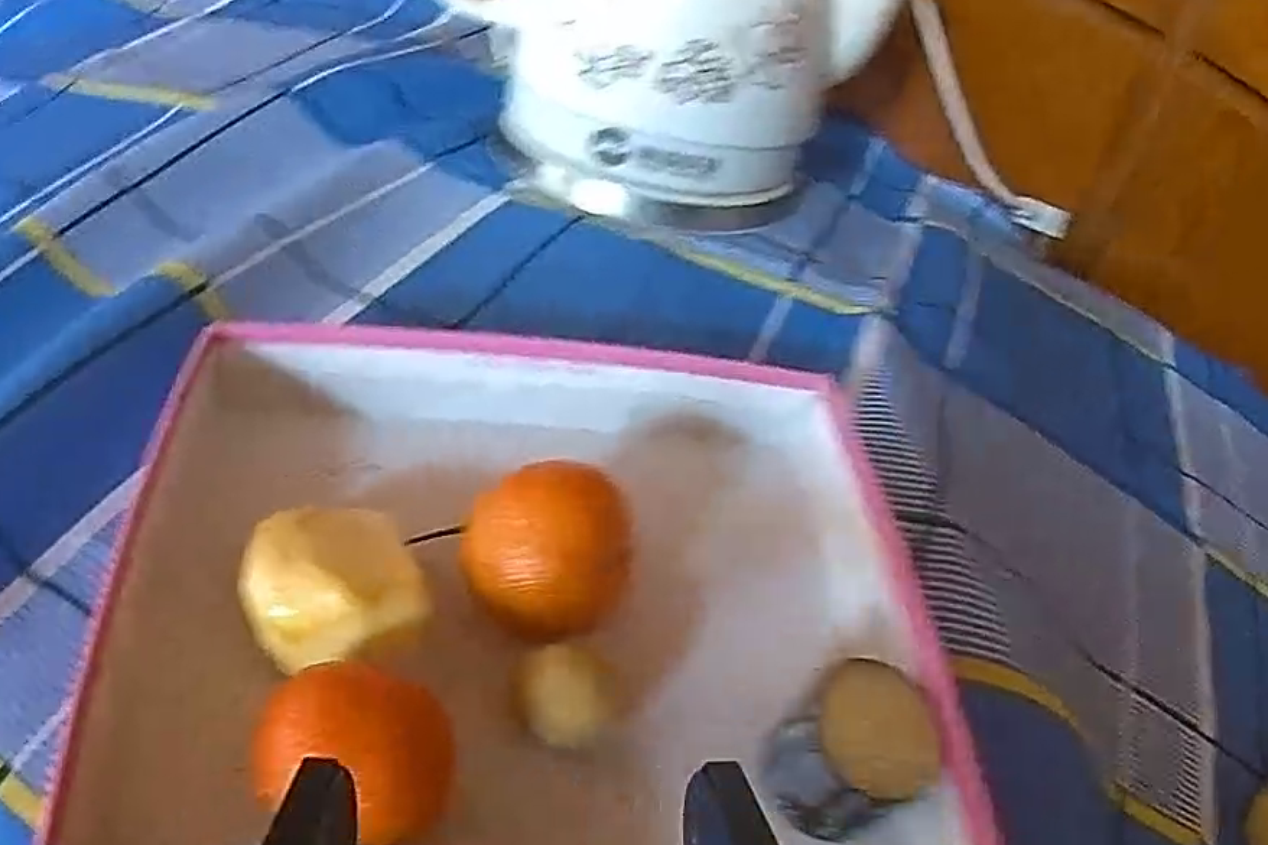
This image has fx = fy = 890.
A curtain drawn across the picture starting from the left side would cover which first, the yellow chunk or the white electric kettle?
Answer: The yellow chunk.
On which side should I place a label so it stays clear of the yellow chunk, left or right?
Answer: Right.
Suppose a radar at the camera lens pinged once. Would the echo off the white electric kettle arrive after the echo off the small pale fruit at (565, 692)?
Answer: Yes.
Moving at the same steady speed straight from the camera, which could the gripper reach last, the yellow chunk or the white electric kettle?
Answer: The white electric kettle.
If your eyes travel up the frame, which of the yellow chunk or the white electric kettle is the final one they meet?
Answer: The white electric kettle.
